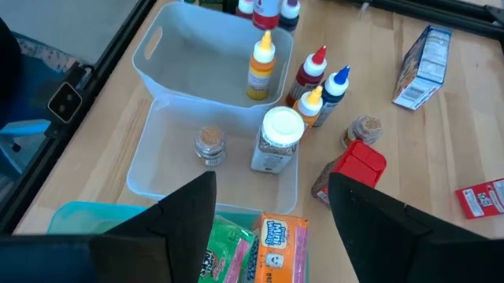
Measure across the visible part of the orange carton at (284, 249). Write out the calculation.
Real size ~ 4.2 cm
Endpoints: (253, 247), (306, 251)
Apparent size = sqrt((306 - 253)**2 + (251 - 247)**2) = 53 px
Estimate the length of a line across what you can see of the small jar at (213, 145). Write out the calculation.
Real size ~ 3.7 cm
Endpoints: (194, 145), (225, 145)
Apparent size = 225 - 194 = 31 px
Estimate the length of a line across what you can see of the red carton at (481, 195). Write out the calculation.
Real size ~ 4.2 cm
Endpoints: (479, 184), (486, 216)
Apparent size = sqrt((486 - 479)**2 + (216 - 184)**2) = 33 px
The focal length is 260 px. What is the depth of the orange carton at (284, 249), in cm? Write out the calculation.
Depth = focal length * real size / apparent size = 260 * 4.2 / 53 = 20.6 cm
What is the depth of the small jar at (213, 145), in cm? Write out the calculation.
Depth = focal length * real size / apparent size = 260 * 3.7 / 31 = 31.0 cm
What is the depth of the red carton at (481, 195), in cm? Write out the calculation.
Depth = focal length * real size / apparent size = 260 * 4.2 / 33 = 33.1 cm
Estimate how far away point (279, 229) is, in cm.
20.1
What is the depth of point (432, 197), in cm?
37.4
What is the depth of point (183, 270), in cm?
6.9
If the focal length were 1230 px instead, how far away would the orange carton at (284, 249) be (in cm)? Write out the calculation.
Depth = focal length * real size / apparent size = 1230 * 4.2 / 53 = 97.5 cm
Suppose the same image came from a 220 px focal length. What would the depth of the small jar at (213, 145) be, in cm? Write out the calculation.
Depth = focal length * real size / apparent size = 220 * 3.7 / 31 = 26.3 cm
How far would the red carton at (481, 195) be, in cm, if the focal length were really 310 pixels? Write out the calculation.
Depth = focal length * real size / apparent size = 310 * 4.2 / 33 = 39.5 cm
